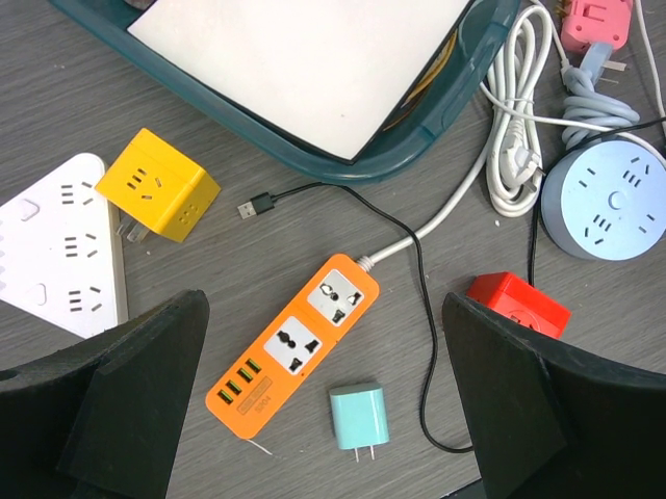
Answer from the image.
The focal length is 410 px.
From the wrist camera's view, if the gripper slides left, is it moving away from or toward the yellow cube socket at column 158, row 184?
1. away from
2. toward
2.
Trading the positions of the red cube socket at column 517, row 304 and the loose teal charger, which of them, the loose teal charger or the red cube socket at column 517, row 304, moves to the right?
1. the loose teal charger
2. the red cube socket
1.
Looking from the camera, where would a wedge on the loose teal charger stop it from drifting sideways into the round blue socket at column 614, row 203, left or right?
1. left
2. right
2.
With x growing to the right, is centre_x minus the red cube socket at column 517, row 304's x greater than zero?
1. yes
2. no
2.
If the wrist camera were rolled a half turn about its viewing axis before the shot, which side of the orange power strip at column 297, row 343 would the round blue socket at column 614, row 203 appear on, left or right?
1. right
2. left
2.
